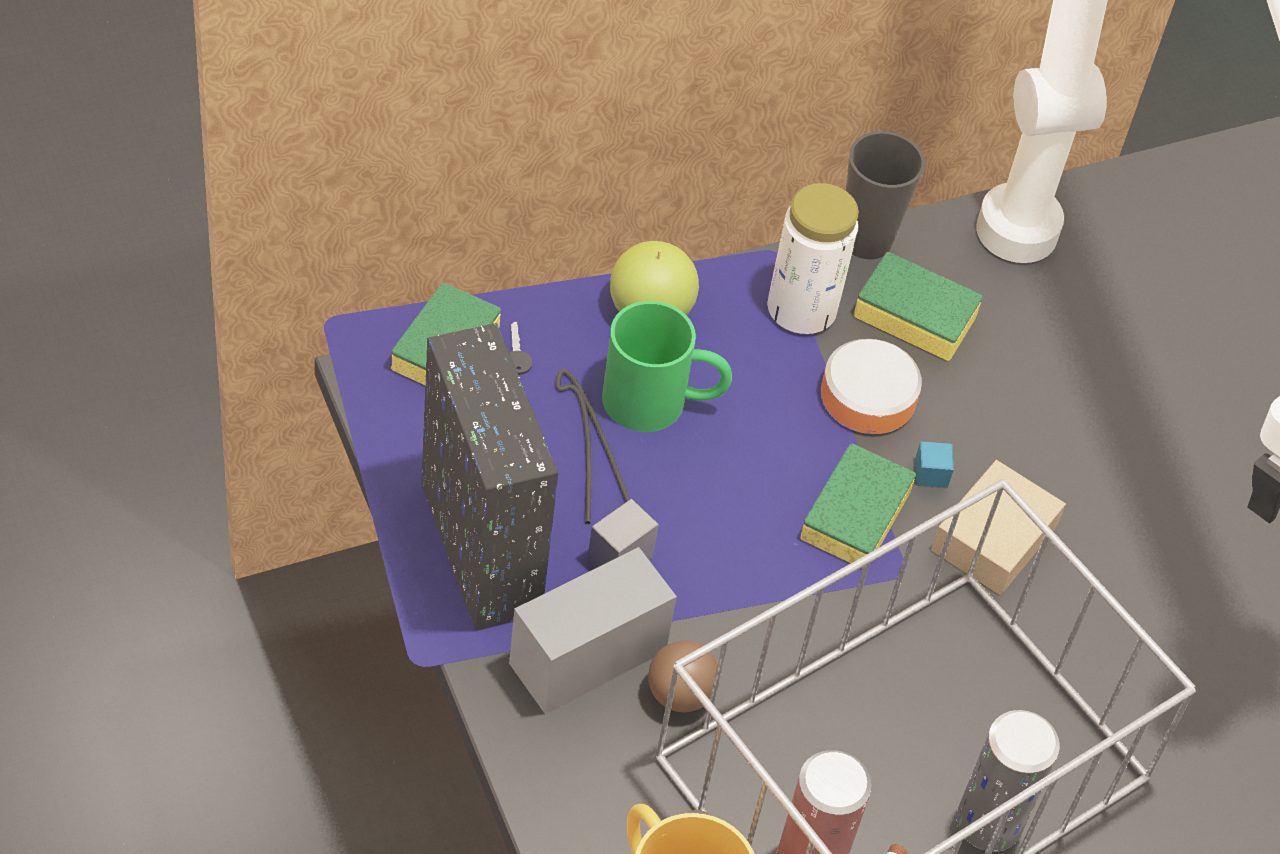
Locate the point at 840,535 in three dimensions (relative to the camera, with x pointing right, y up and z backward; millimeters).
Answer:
(167, -90, -2073)

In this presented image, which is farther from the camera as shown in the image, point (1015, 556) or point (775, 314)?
point (775, 314)

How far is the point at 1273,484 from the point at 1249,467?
44.3cm

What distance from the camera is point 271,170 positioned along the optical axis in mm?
2416

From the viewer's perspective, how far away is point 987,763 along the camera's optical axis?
6.097 ft

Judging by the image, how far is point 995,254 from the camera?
7.581 ft

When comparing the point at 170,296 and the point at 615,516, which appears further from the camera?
the point at 170,296

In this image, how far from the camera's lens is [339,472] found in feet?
9.38

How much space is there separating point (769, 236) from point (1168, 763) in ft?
3.25

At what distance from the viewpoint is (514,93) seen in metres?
2.46

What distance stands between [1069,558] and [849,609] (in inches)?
8.19

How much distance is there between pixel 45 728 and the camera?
280.5 centimetres

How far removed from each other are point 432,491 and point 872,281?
46.1cm

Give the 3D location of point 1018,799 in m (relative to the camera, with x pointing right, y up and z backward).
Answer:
(0.275, -0.270, -1.806)

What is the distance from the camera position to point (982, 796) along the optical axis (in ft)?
6.19

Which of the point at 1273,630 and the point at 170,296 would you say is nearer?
the point at 1273,630

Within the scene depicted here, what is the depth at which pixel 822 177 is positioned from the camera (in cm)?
277.1
